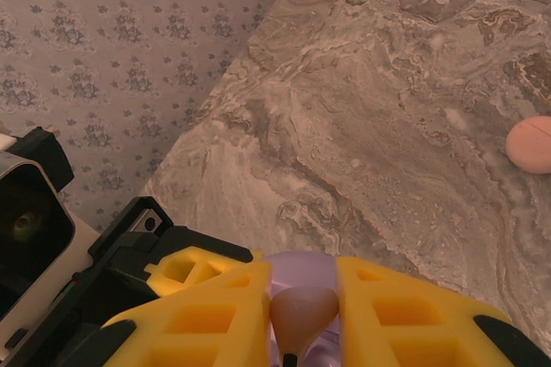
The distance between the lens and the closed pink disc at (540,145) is 301 millimetres.
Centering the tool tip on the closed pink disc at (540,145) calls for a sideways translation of 192 millimetres right.
